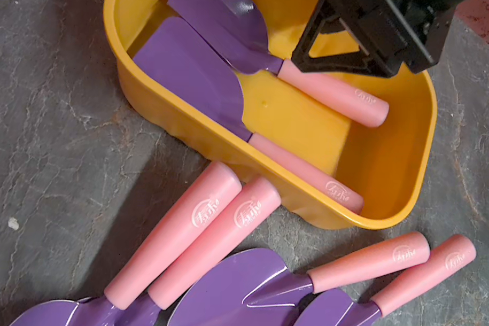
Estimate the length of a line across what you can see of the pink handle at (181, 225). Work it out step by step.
Physical span ≈ 10.2 cm
Edges: (112, 302), (231, 170)
Span in pixels = sqrt((231 - 112)^2 + (302 - 170)^2) = 178 px
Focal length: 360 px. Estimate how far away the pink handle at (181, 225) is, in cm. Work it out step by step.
Distance = focal length * physical span / span in pixels = 360 * 10.2 / 178 = 20.6 cm
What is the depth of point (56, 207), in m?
0.23
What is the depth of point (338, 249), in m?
0.31
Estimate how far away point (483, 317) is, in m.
0.35
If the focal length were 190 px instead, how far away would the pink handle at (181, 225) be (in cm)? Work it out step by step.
Distance = focal length * physical span / span in pixels = 190 * 10.2 / 178 = 10.9 cm
